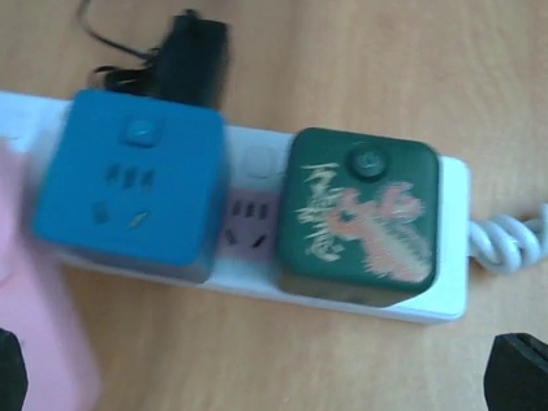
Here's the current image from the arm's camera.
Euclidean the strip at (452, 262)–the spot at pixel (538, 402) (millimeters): 161
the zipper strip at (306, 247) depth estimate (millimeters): Can't see any zipper strip.
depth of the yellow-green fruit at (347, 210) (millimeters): Not visible.
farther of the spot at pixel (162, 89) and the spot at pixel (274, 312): spot at pixel (274, 312)
